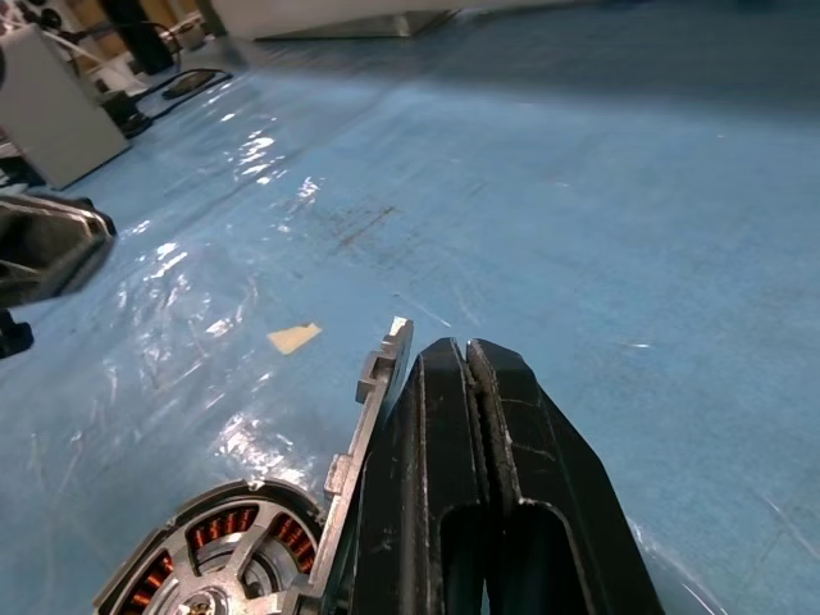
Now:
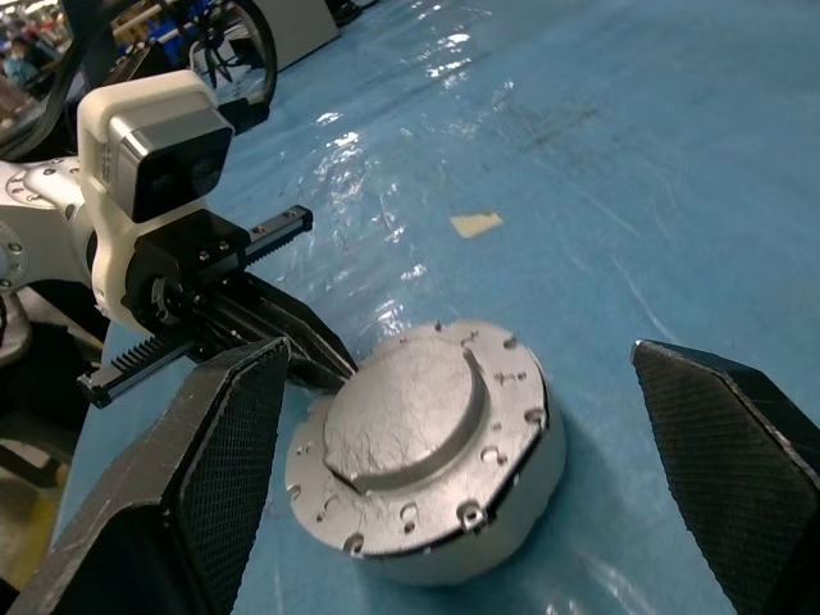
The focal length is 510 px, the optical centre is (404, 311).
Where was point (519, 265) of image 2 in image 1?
[344, 376]
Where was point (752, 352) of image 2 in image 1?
hidden
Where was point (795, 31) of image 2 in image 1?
[536, 129]
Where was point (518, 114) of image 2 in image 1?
[322, 217]
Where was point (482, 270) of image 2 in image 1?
[307, 389]
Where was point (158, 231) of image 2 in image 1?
out of view
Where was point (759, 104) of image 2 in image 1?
[525, 191]
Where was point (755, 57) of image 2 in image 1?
[513, 151]
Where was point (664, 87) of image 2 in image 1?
[447, 181]
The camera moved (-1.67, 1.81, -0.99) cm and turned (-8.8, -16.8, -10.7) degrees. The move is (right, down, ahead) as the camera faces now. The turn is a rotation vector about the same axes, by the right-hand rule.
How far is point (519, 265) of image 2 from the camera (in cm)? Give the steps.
Match in image 1: (344, 376)
Lens distortion: small
Corrected for the turn = (344, 376) rotated by (8.8, 16.8, 10.7) degrees = (490, 299)
Disparity in y = 299 - 265 = 34 px
Pixels from centre = 299 - 311 = -12 px
Depth = (focal length * move down - pixels from centre * move ahead) / disparity = (510 * 1.81 - (-12) * (-0.99)) / 34 = (923.1 - 11.88) / 34 = 911.22 / 34 = 26.8 cm
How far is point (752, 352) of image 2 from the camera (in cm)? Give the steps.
Match in image 1: hidden, so can't triangulate
Depth ~ 18.0 cm
